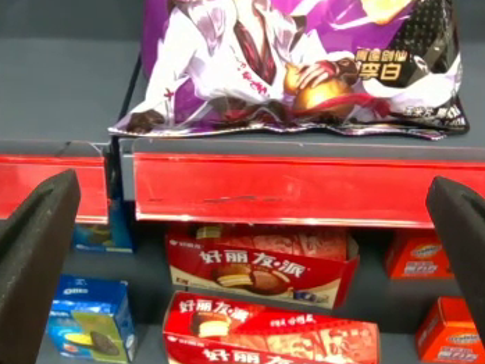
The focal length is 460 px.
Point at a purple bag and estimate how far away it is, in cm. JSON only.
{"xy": [299, 39], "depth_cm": 20.9}
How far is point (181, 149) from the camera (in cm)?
24.5
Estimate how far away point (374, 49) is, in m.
0.212
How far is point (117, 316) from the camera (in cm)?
48.4
